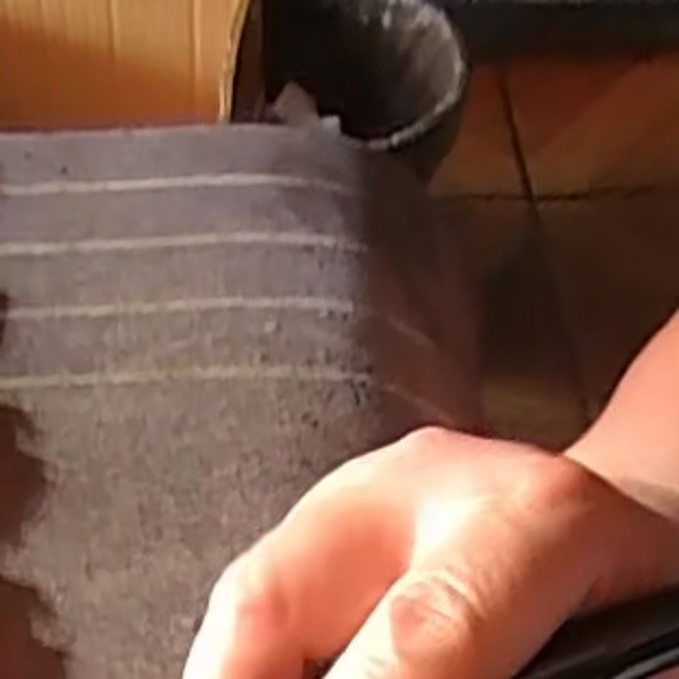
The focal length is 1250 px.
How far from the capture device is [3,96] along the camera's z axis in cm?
90.6

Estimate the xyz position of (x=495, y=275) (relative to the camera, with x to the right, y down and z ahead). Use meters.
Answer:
(0.161, -0.065, 1.341)

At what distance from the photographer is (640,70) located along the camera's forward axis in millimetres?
1523

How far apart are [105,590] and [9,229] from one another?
0.13m

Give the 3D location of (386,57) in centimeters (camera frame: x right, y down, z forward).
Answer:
(4.1, -25.9, 119.3)

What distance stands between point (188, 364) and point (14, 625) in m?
0.09

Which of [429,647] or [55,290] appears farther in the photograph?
[55,290]

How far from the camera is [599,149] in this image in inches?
57.24

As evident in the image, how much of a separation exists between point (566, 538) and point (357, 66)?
3.377 feet

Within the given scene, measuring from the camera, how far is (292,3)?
1130 mm

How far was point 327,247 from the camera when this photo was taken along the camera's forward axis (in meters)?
0.37

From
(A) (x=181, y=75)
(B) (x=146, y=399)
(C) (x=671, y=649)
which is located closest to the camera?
(C) (x=671, y=649)

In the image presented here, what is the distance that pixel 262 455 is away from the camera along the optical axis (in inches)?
12.33

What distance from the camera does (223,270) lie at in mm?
353

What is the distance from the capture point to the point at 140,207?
37.1 centimetres

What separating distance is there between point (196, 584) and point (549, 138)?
1.21 meters

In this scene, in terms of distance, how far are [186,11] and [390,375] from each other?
21.41 inches

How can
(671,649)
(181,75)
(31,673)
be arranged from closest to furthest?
1. (671,649)
2. (31,673)
3. (181,75)

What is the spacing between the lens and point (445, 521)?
0.22 meters

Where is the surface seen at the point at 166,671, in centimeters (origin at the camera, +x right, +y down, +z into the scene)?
(-3.9, 7.5, 27.3)

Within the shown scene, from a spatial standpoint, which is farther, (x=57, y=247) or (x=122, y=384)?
(x=57, y=247)

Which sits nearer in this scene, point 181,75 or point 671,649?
point 671,649

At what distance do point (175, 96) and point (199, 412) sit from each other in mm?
613
